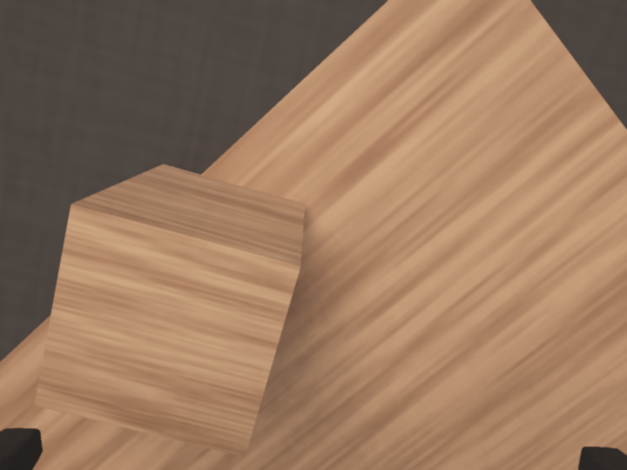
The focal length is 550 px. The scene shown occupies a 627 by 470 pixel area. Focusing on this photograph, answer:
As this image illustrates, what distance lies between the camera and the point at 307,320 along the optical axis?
195mm

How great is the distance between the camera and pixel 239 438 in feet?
0.411

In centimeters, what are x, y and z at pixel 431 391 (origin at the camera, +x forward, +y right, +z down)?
(20.2, 4.3, 5.8)

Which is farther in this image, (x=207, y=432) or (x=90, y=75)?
(x=90, y=75)

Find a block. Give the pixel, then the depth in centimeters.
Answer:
[171, 306], 11.8 centimeters

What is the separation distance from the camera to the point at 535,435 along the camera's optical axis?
0.206 meters

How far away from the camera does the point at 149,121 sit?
0.179 meters

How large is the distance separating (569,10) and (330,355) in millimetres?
138

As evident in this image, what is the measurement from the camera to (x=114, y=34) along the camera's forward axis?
17.2 cm

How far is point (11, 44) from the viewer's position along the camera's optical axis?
17.3 centimetres

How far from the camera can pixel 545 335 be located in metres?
0.197

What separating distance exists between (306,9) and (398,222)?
0.075 m

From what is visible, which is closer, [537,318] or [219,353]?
[219,353]

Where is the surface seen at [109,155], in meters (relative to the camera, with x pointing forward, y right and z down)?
(0.181, -0.067, -0.026)

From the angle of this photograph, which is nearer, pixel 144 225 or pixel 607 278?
pixel 144 225

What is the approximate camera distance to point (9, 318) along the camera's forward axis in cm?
19.5

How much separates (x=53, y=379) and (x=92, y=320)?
1.7 cm

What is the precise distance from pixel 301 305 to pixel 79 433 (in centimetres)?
9.8
